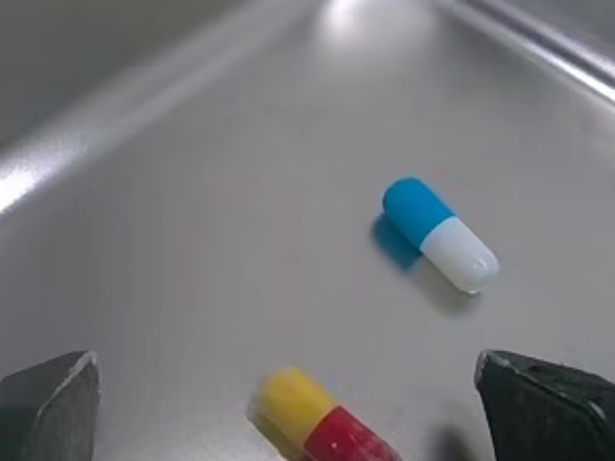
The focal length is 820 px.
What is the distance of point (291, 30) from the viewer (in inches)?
6.30

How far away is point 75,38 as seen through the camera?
127 millimetres

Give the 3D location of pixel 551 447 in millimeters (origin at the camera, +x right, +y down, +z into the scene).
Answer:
(26, 23, 88)

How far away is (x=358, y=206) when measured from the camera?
133 millimetres

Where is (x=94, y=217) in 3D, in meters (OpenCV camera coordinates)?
(-0.033, -0.002, 0.124)

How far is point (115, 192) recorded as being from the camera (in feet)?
0.419

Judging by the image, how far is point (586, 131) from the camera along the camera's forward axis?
0.154 meters

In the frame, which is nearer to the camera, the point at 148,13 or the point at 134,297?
the point at 134,297

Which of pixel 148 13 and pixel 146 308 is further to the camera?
pixel 148 13

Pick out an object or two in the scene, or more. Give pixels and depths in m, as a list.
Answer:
- red-yellow capsule [331, 435]: 0.095 m
- blue-white capsule [441, 235]: 0.120 m

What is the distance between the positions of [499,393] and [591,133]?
67mm

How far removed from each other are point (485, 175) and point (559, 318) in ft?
0.096

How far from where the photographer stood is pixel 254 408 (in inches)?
4.23

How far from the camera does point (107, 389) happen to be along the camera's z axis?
105mm

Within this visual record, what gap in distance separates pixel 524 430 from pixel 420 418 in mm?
17

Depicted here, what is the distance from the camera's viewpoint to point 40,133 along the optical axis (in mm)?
129

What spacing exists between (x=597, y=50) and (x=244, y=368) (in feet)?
0.315

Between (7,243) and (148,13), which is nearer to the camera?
(7,243)
